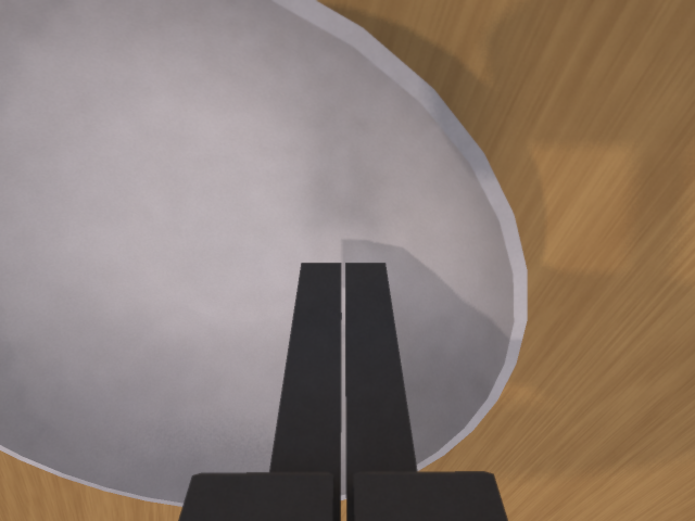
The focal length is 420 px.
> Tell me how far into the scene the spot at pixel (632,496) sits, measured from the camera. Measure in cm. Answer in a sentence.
The spot at pixel (632,496) appears at a camera distance of 24.6 centimeters.
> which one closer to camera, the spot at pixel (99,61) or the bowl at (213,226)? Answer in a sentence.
When the spot at pixel (99,61) and the bowl at (213,226) are compared by distance to the camera, the closer is the spot at pixel (99,61).
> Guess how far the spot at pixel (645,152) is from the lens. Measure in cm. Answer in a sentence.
The depth at the spot at pixel (645,152) is 12.8 centimeters.
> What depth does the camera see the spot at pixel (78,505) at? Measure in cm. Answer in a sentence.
Looking through the camera, the spot at pixel (78,505) is about 26.9 centimeters away.
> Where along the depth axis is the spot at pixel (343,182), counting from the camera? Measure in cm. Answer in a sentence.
From where the picture was taken, the spot at pixel (343,182) is about 13.0 centimeters away.
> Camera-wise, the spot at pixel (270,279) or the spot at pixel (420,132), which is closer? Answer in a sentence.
Comparing the spot at pixel (270,279) and the spot at pixel (420,132), the smaller distance from the camera belongs to the spot at pixel (420,132).
